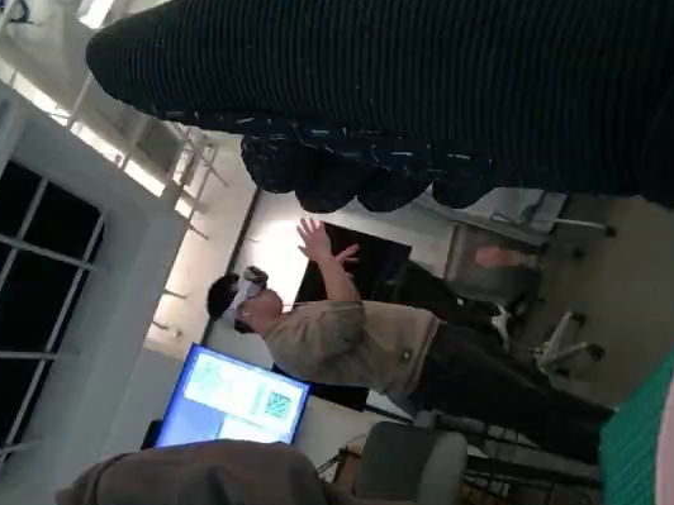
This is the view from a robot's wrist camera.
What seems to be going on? Someone in a headset is holding their hands up, perhaps to control a robot.
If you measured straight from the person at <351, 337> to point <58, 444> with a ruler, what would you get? Around 2.56 m.
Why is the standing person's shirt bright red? It isn't red; it's tan.
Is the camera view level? No, it's strongly tilted.
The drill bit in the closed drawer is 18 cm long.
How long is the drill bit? The drill bit is 18 cm long.
